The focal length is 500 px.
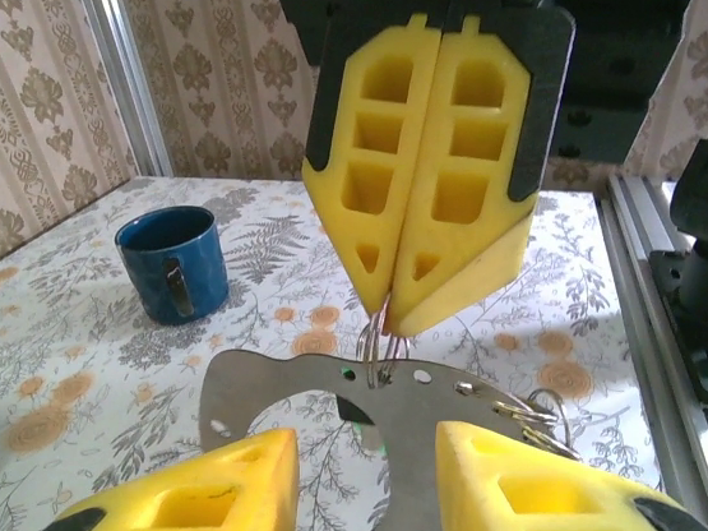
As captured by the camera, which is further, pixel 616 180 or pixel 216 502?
pixel 616 180

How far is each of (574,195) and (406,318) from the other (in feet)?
1.977

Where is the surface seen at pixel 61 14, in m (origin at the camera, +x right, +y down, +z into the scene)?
(-0.407, -0.350, 0.690)

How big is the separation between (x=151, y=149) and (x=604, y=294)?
0.727 meters

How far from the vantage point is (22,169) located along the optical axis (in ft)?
2.148

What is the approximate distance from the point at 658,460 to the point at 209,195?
2.065 ft

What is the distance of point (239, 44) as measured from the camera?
0.723 m

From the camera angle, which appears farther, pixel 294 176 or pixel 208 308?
pixel 294 176

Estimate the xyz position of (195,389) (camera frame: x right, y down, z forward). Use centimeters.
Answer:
(-12.6, 9.9, 39.6)

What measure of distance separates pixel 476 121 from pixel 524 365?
1.065 feet

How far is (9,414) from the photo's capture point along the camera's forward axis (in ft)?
1.282

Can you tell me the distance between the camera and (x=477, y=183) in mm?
101

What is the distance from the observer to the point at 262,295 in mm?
502

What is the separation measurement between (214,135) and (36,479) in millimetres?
602

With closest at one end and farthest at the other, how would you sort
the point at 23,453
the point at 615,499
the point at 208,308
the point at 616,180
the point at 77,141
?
the point at 615,499 < the point at 23,453 < the point at 208,308 < the point at 616,180 < the point at 77,141

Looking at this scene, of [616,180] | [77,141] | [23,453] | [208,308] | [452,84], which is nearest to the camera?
[452,84]

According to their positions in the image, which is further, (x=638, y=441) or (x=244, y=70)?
(x=244, y=70)

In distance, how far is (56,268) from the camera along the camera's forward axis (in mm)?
587

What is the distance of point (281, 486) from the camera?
7.8cm

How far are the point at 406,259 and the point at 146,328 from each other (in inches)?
16.82

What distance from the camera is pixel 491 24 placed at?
0.332ft

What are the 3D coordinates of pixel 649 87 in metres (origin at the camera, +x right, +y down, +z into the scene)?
(0.077, -0.046, 0.128)

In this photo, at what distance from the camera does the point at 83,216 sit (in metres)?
0.710
